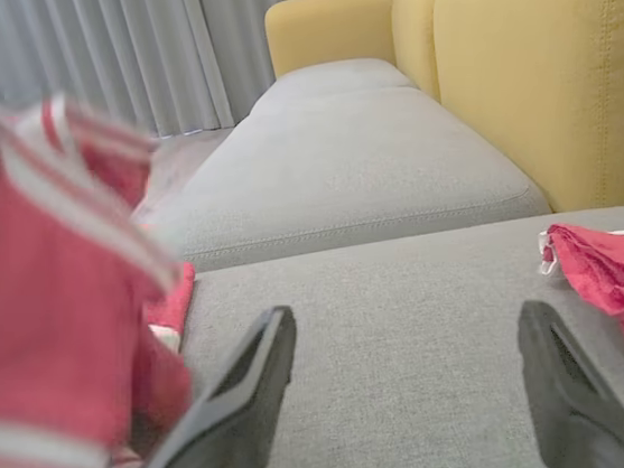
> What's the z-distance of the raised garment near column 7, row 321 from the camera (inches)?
Somewhere near 7.4 inches.
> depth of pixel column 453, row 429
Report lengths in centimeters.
That's 25.2 centimeters.
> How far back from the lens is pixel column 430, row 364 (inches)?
It's about 11.8 inches away.
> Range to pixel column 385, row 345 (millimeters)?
Depth: 325 millimeters.
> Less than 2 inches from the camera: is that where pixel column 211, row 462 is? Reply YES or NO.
NO.
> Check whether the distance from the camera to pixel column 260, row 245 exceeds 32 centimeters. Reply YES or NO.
YES.
